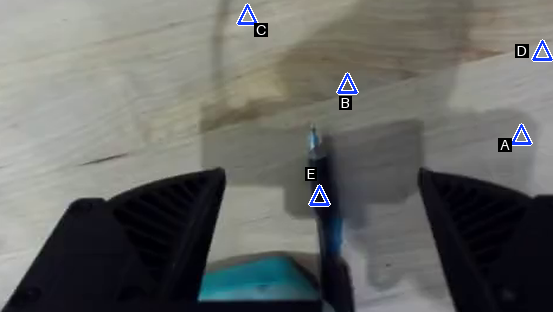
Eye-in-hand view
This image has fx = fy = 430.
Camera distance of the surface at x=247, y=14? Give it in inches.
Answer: 9.2 inches
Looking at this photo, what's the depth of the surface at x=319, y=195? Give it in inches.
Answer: 9.9 inches
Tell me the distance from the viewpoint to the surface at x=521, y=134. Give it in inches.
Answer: 9.0 inches
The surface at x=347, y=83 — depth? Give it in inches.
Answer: 9.3 inches
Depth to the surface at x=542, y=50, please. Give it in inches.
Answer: 8.4 inches
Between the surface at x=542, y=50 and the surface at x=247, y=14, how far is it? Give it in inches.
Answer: 6.2 inches
